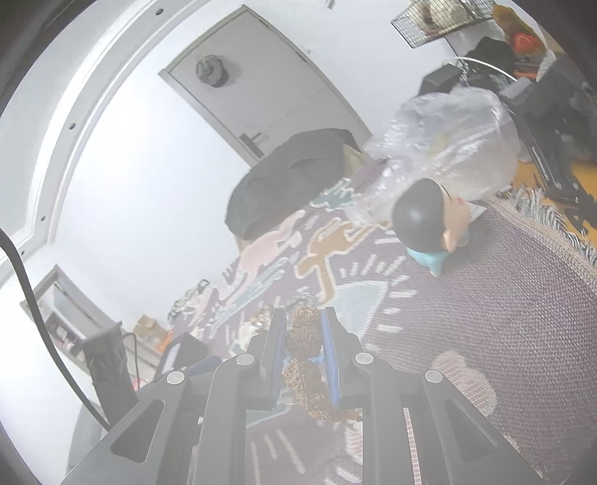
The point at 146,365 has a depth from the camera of 88.7in.
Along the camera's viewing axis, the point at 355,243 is 12.8in out.
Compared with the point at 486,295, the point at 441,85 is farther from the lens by 2.3in.
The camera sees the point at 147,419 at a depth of 1.8in.
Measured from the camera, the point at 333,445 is 5.6in away.
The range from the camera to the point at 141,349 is 84.3in.
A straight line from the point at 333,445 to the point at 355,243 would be 10.2in long.
